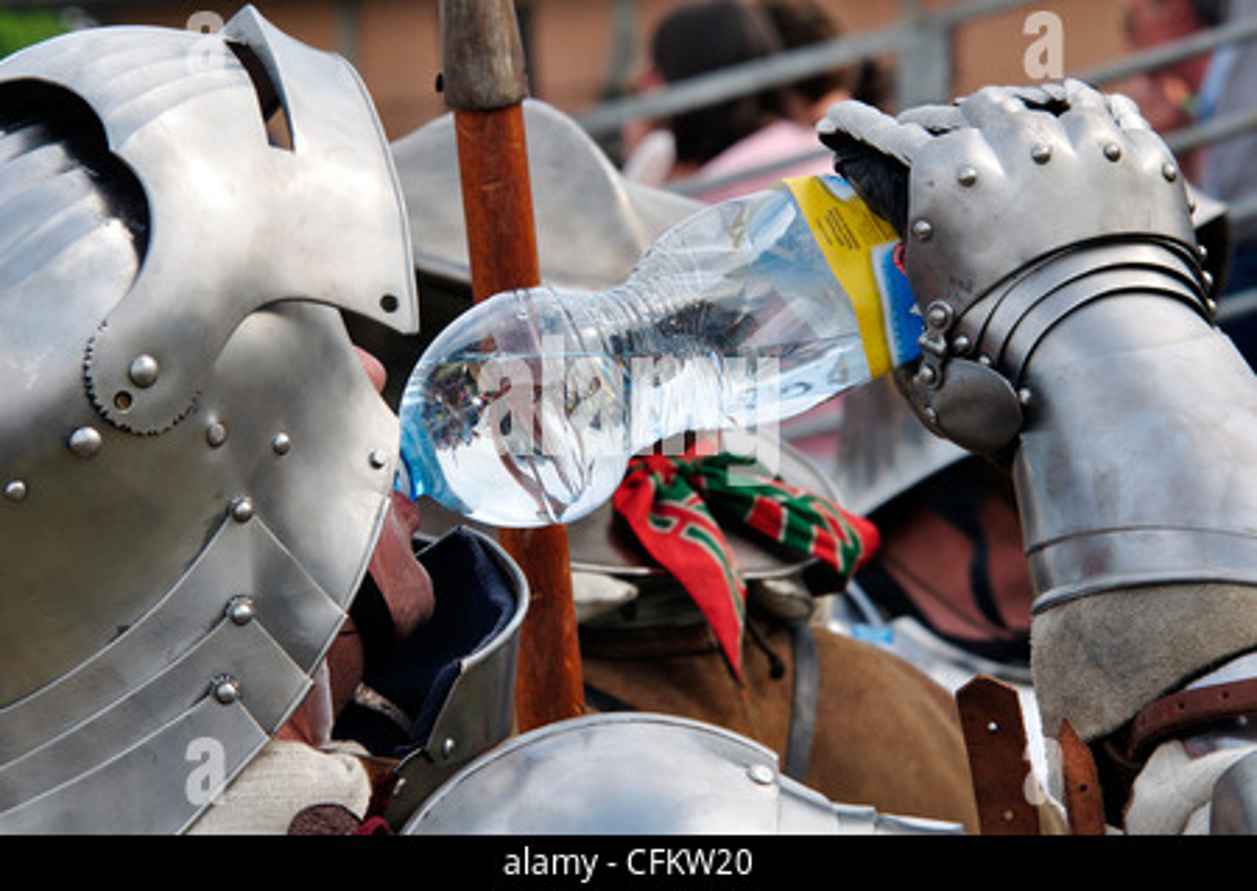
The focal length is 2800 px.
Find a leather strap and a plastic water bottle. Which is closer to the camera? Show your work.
Leather strap: at (998, 758), depth ≈ 114.5 cm
Plastic water bottle: at (657, 356), depth ≈ 126.7 cm
Depths: 114.5 < 126.7
Closer: leather strap
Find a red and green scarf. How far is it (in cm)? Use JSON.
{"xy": [730, 498], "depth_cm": 157.1}
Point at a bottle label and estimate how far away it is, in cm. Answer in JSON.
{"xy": [864, 266], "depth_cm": 119.3}
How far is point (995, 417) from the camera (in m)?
1.16
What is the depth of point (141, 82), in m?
1.17
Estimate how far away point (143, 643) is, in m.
1.12
